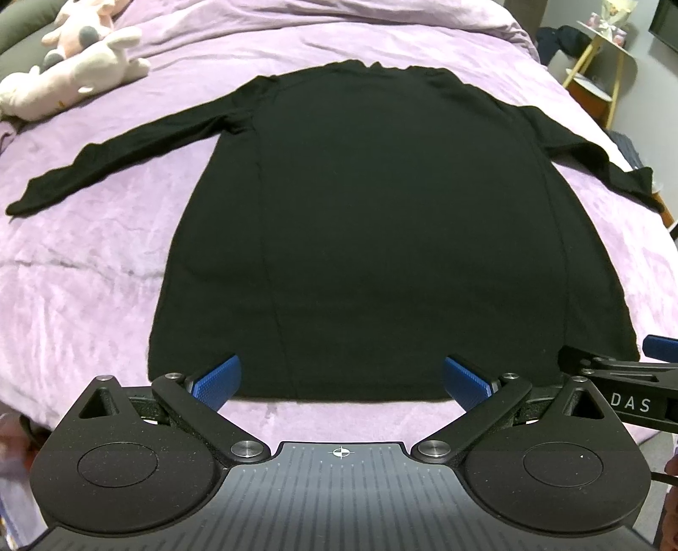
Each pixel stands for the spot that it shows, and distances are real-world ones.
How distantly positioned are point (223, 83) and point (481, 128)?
0.457 meters

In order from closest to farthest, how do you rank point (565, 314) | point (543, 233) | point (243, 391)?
point (243, 391) < point (565, 314) < point (543, 233)

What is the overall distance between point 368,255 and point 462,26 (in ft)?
3.414

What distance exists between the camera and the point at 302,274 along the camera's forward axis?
0.858 feet

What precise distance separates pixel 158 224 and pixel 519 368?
379mm

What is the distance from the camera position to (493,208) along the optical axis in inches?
12.11

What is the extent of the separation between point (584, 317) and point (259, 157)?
391 millimetres

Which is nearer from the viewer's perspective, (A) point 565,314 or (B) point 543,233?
(A) point 565,314

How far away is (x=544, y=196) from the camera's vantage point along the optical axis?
32.1 cm

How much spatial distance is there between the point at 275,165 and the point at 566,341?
351 mm

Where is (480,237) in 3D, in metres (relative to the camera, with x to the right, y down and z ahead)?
(0.137, -0.041, 0.286)

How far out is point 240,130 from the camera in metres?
0.367

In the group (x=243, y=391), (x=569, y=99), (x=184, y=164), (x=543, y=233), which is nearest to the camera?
(x=243, y=391)

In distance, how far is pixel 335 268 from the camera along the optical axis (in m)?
0.265

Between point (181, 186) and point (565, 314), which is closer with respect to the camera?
point (565, 314)

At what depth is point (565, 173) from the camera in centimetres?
35.8

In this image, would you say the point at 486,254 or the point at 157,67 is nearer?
the point at 486,254

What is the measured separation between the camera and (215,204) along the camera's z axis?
0.973 feet

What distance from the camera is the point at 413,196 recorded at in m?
0.310

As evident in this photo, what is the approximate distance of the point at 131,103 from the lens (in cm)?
46.8

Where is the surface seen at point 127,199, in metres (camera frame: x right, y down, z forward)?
(-0.261, -0.099, 0.317)

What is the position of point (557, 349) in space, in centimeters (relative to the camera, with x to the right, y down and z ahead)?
(20.0, 6.3, 23.8)

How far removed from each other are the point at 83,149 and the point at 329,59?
0.493 meters
